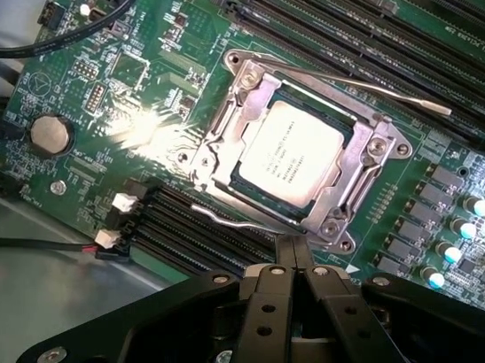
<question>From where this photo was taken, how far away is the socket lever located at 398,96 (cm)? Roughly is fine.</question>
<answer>Depth: 16 cm.</answer>
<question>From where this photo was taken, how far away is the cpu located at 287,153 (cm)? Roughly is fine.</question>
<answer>Depth: 17 cm.</answer>
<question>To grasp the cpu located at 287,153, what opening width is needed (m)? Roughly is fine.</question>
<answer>About 0.04 m across.</answer>
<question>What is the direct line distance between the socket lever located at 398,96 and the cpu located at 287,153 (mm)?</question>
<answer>About 59 mm, straight-line.</answer>
